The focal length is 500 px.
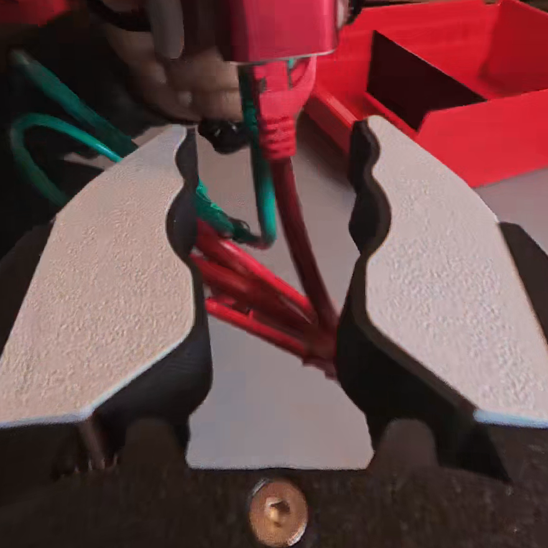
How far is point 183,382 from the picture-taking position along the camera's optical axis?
0.252ft

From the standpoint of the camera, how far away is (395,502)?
5.7cm

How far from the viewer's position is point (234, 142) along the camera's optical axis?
23.4 centimetres

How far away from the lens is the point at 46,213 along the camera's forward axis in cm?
37.3

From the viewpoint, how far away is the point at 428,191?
0.327 ft

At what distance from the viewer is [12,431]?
0.07 m

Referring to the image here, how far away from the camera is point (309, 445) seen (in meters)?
0.30

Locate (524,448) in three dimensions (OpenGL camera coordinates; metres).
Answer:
(0.029, -0.019, -0.065)

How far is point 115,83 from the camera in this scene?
0.767ft

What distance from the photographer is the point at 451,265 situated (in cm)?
8.5
